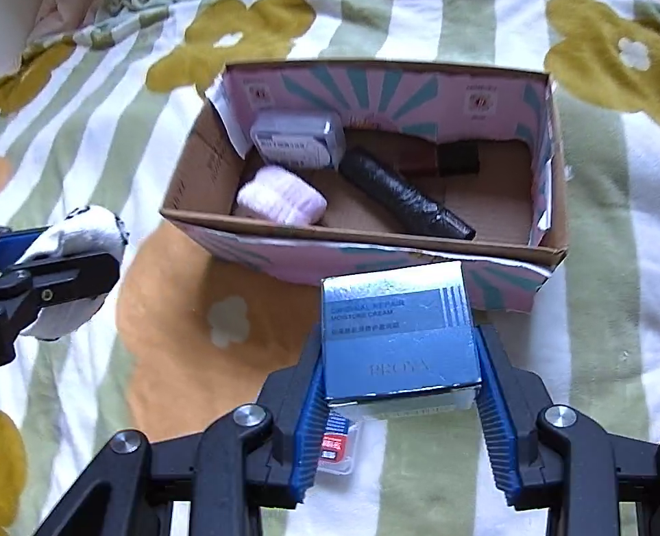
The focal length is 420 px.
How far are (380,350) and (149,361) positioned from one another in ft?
1.062

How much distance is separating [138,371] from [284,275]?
0.173m

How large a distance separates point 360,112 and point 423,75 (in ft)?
0.233

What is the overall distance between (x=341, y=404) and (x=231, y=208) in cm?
30.5

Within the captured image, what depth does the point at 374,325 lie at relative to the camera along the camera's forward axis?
0.349ft

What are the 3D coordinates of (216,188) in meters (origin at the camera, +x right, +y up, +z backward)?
(-0.102, 0.067, -0.358)

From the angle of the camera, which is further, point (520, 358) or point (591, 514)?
point (520, 358)

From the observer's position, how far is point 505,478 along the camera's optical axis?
0.236 feet

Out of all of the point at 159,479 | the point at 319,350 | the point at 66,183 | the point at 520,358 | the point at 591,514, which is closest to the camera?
the point at 591,514

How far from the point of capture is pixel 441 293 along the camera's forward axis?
0.106m

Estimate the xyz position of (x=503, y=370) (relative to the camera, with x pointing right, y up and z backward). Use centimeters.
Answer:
(4.0, -2.5, -9.1)

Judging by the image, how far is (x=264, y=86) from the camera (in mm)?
347

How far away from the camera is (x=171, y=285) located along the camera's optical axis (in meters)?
0.384

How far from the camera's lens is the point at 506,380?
0.287 feet

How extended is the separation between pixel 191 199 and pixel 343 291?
252 millimetres

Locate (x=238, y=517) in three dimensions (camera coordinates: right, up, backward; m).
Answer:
(-0.017, -0.041, -0.059)

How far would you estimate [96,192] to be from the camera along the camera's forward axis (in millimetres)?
457

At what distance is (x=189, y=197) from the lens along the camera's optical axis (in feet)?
1.073

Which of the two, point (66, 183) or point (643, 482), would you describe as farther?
point (66, 183)

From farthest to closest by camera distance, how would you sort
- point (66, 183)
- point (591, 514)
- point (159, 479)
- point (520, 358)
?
point (66, 183)
point (520, 358)
point (159, 479)
point (591, 514)

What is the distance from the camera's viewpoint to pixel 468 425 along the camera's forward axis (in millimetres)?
287

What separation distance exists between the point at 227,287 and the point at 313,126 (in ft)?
0.521

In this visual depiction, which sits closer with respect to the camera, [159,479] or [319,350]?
[159,479]
